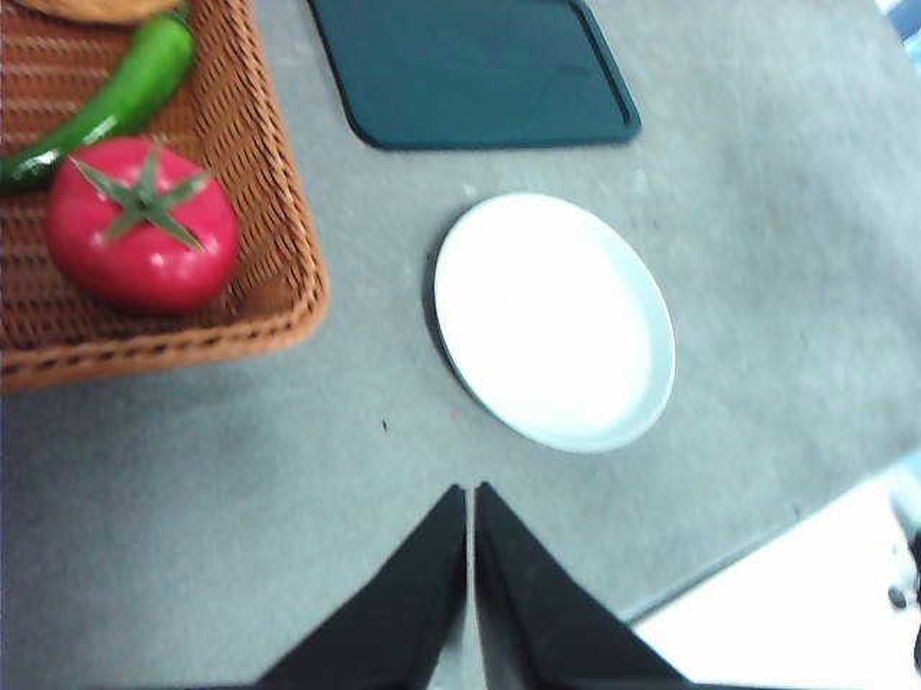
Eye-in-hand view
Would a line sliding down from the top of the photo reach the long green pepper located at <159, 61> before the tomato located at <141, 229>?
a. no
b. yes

b.

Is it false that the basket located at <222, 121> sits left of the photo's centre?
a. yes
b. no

b.

